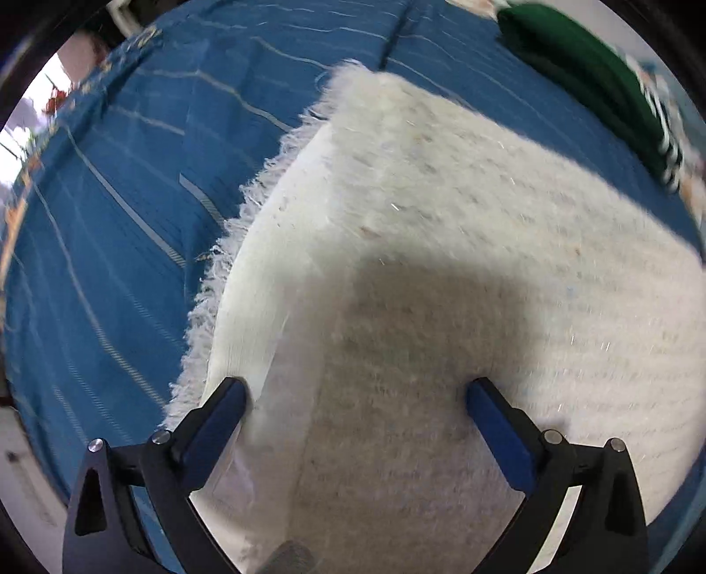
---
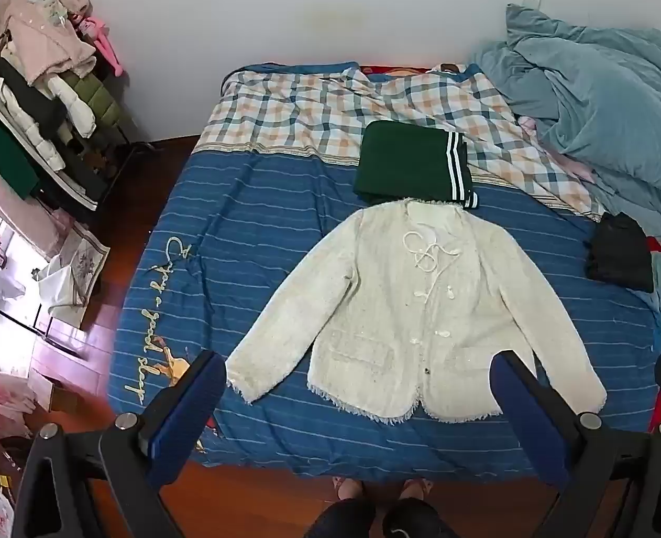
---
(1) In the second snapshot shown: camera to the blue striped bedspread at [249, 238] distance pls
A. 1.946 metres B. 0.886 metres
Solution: B. 0.886 metres
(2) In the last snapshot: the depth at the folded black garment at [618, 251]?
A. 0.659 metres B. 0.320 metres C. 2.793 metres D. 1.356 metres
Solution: A. 0.659 metres
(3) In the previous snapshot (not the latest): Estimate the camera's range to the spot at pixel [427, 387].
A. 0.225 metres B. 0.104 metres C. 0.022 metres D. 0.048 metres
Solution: B. 0.104 metres
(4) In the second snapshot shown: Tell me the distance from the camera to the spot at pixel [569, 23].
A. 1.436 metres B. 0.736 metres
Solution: B. 0.736 metres
